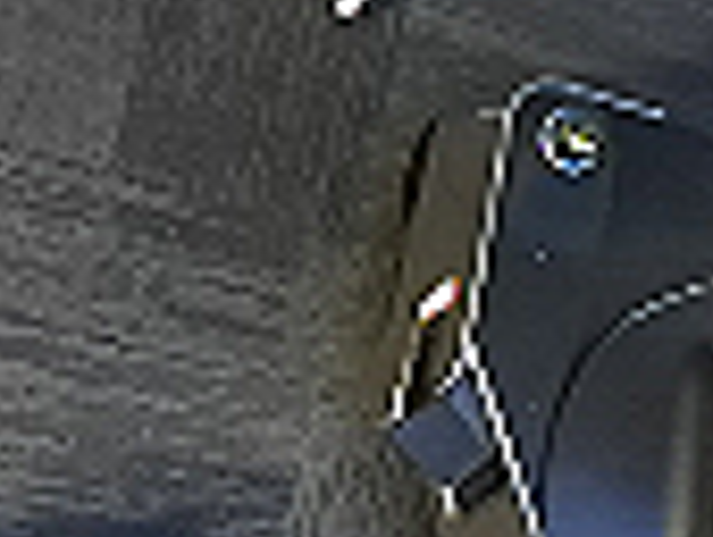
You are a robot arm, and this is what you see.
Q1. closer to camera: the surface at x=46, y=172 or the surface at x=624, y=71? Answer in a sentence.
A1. Pretty sure it's the surface at x=46, y=172.

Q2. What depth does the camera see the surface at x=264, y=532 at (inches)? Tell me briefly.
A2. 31.4 inches from the camera.

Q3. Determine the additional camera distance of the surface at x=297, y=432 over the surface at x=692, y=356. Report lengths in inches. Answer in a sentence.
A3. The surface at x=297, y=432 is 7.9 inches farther back.

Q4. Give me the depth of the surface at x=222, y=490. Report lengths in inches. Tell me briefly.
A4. Somewhere near 31.1 inches.

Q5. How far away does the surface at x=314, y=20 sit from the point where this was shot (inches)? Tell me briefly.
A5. Approximately 34.6 inches.

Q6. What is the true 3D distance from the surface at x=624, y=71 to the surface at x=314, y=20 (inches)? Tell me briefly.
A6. 16.0 inches

